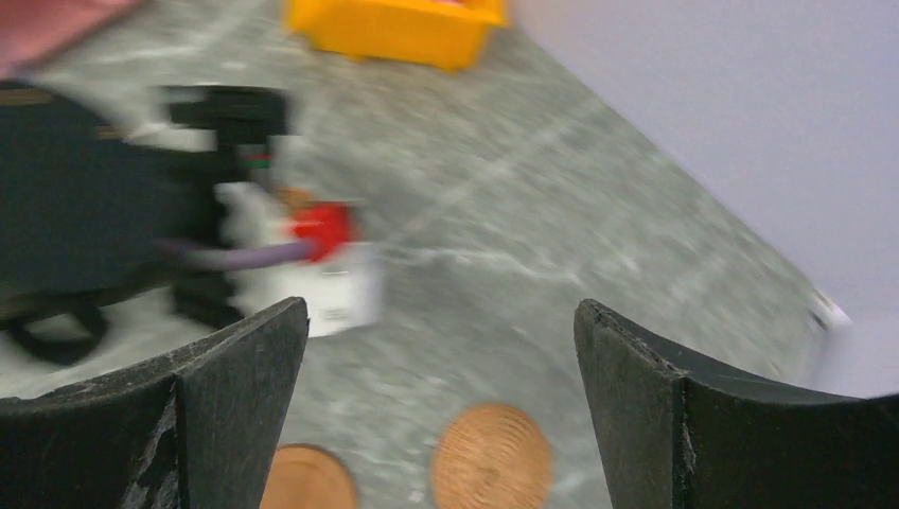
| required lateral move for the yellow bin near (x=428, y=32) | left |
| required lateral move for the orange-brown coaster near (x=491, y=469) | right |
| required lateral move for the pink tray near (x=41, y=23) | left |
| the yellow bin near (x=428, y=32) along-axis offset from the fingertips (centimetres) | 32 |
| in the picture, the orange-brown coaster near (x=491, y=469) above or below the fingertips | below |
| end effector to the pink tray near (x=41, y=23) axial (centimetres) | 28 |
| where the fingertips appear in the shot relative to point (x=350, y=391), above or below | above |
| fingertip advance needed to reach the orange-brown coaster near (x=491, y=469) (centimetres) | 2 |
